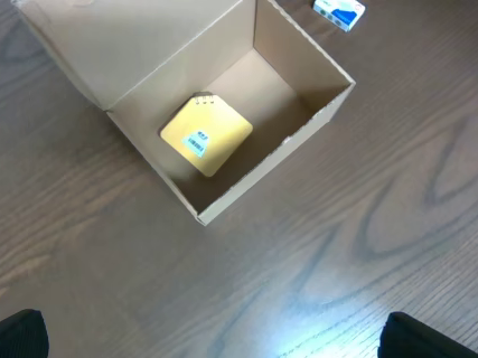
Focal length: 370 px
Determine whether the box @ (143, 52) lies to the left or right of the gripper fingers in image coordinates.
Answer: left
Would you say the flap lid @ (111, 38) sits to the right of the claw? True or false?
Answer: false
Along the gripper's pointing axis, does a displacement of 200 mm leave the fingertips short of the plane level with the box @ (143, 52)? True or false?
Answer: true
